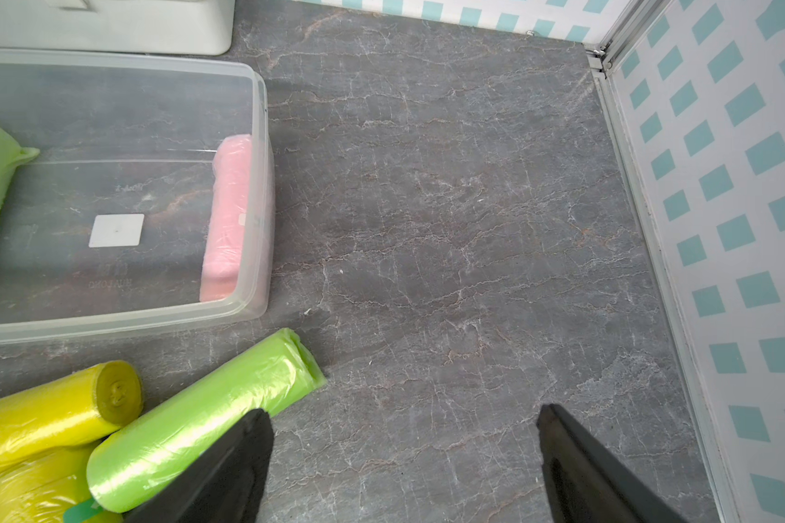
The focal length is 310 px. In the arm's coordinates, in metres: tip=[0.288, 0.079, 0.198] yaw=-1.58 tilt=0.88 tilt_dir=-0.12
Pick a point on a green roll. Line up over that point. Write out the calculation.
Green roll: pixel (206, 420)
Going straight down, the gripper lands at: (374, 412)
Error right in the picture ≈ -0.119 m
Error up in the picture ≈ -0.004 m
Picture right, in the arm's axes = (cos(yaw), sin(yaw)) = (cos(-1.58), sin(-1.58)) = (-0.009, -1.000)
Picture up, in the arm's axes = (-sin(yaw), cos(yaw)) = (1.000, -0.009)
Move = error right * picture right + error up * picture up = -0.119 * (-0.009, -1.000) + (-0.004) * (1.000, -0.009) = (-0.003, 0.119) m
Goal = tip + move = (0.288, 0.079) + (-0.003, 0.119) = (0.285, 0.198) m
Distance to move = sqrt((-0.003)^2 + 0.119^2) = 0.119 m
Already lined up (within 0.02 m)? 0.119 >= 0.02, so no
